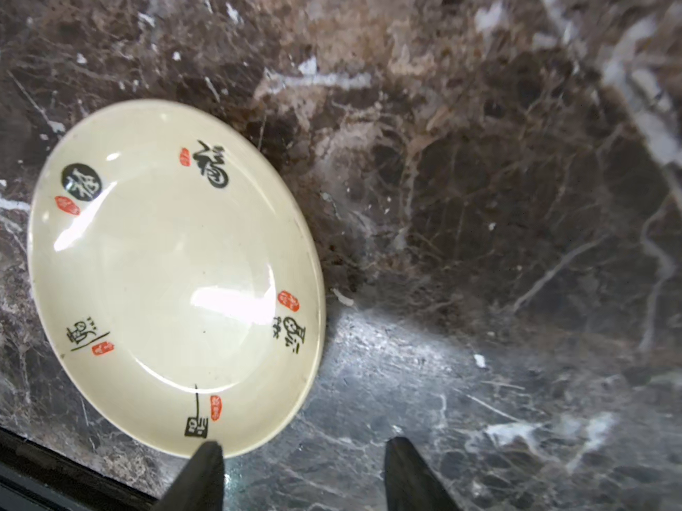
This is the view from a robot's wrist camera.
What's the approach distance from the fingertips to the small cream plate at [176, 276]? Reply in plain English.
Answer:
0.082m ahead.
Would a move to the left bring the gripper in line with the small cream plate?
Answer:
yes
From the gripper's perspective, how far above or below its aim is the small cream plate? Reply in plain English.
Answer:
Shift 0.007m up to line up.
